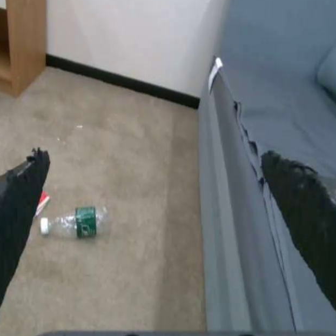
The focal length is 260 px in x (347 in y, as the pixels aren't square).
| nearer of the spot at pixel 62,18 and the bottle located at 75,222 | bottle located at 75,222 |
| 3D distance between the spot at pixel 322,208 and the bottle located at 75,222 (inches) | 26.4 |
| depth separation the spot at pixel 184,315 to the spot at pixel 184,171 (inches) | 14.7 |
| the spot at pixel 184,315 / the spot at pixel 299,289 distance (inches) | 14.2 |
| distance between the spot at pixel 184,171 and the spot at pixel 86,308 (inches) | 21.9 |
